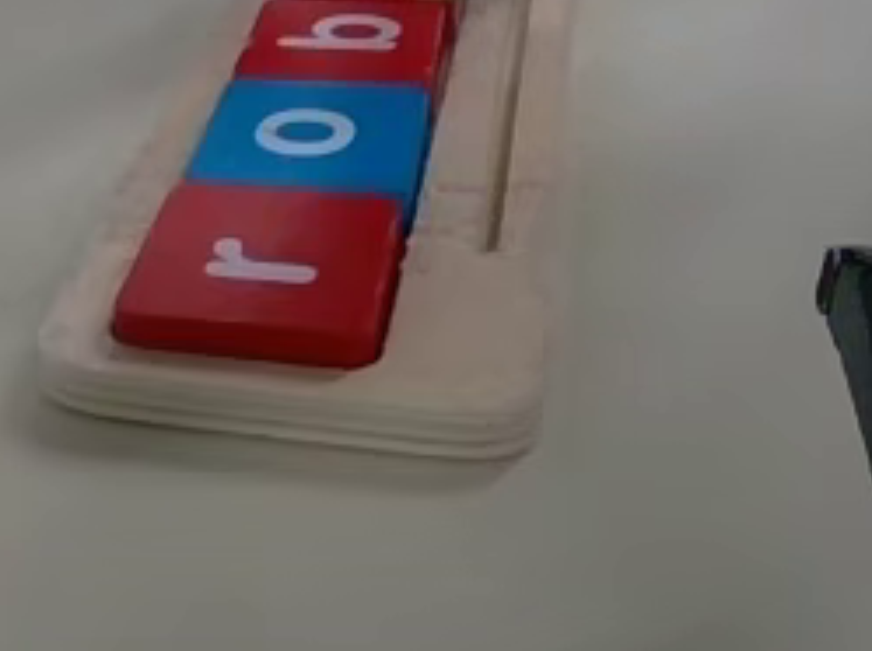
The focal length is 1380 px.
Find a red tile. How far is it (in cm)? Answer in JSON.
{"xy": [250, 271], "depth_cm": 16.1}
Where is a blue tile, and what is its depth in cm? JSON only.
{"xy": [327, 138], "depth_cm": 18.6}
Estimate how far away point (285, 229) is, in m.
0.17
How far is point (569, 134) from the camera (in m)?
0.21
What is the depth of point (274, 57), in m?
0.21
